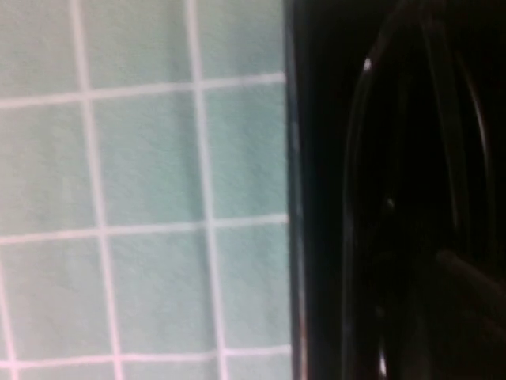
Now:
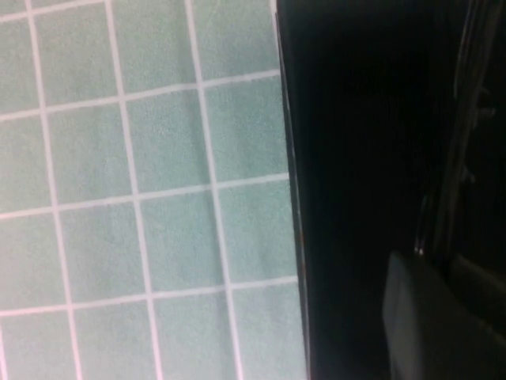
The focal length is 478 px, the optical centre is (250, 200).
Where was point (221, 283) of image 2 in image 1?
[213, 348]
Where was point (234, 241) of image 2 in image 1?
[232, 297]
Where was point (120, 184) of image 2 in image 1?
[81, 213]
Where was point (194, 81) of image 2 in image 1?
[189, 80]
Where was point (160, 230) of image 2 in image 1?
[134, 277]
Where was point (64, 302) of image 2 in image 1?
[6, 359]
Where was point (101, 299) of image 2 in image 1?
[54, 360]
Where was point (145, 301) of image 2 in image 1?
[111, 363]
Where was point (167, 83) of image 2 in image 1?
[150, 79]
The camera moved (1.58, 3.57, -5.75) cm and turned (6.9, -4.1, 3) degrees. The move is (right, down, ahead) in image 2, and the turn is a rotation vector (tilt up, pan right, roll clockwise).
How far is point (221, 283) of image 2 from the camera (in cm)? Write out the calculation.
In image 1: (213, 348)
Lens distortion: small
Without the rotation = (213, 348) rotated by (-6.9, 4.1, -3) degrees = (256, 414)
Parallax in y = 414 - 283 = 131 px
Pixels from centre = 414 - 200 = 214 px
Depth = (focal length * move down - pixels from centre * move ahead) / parallax = (478 * 3.57 - 214 * (-5.75)) / 131 = (1706.46 - (-1230.5)) / 131 = 2936.96 / 131 = 22.4 cm
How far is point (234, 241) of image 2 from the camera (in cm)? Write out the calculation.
In image 1: (232, 297)
Lens distortion: small
Without the rotation = (232, 297) rotated by (-6.9, 4.1, -3) degrees = (273, 359)
Parallax in y = 359 - 241 = 118 px
Pixels from centre = 359 - 200 = 159 px
Depth = (focal length * move down - pixels from centre * move ahead) / parallax = (478 * 3.57 - 159 * (-5.75)) / 118 = (1706.46 - (-914.25)) / 118 = 2620.71 / 118 = 22.2 cm
